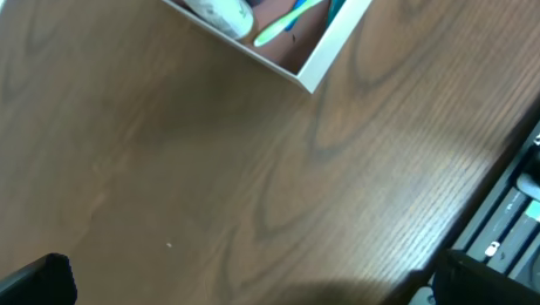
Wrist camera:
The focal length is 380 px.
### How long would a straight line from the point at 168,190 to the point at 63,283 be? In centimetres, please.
41.9 centimetres.

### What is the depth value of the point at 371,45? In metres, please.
0.439 metres.

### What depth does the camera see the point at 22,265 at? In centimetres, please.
56.1 centimetres.

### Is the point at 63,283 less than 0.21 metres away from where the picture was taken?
Yes.

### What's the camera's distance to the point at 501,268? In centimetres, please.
38.8 centimetres.

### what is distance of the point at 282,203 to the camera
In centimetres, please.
46.1 centimetres.

